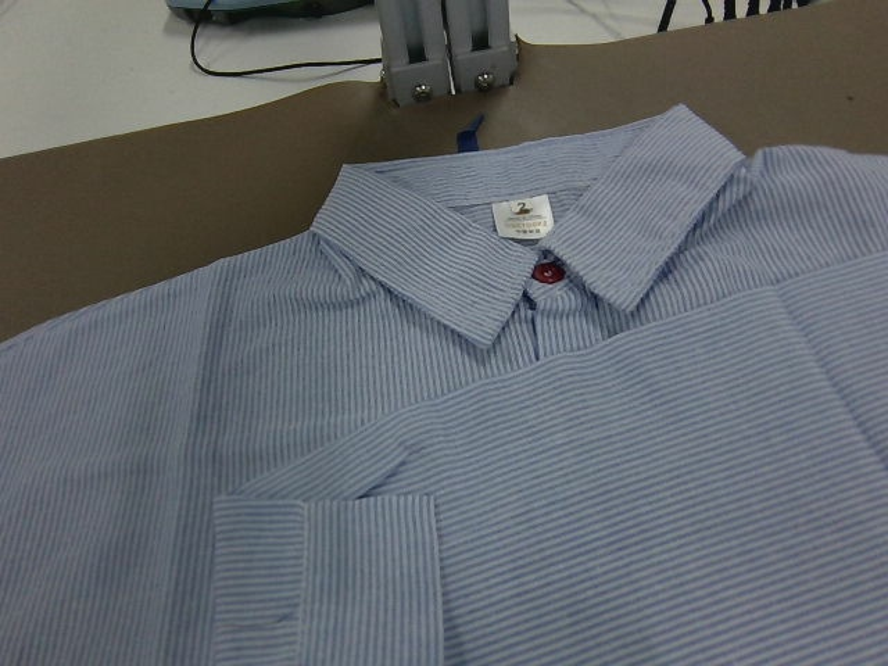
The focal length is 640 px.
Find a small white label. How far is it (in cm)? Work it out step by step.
Pixel: (522, 218)
Edge pixels: (496, 224), (551, 215)
Size in pixels = sqrt((551 - 496)^2 + (224 - 215)^2) = 56 px
Actual size: about 2.5 cm
Depth = focal length * actual size / size in pixels = 640 * 2.5 / 56 = 28.6 cm
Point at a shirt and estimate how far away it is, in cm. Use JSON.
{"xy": [153, 398], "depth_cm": 25.9}
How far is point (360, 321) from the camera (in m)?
0.267
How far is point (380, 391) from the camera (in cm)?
24.7
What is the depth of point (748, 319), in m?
0.243
